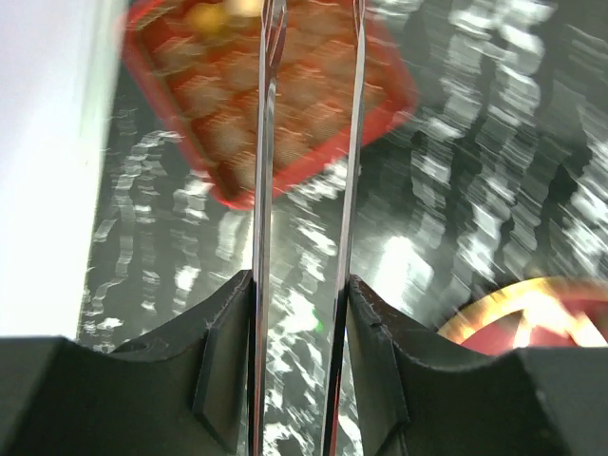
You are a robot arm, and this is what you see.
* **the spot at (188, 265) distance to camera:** 0.39 metres.
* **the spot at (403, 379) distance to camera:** 0.07 metres.
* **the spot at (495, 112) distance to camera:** 0.35 metres.
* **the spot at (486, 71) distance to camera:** 0.34 metres.
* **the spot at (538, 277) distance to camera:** 0.37 metres.
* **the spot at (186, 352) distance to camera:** 0.07 metres.
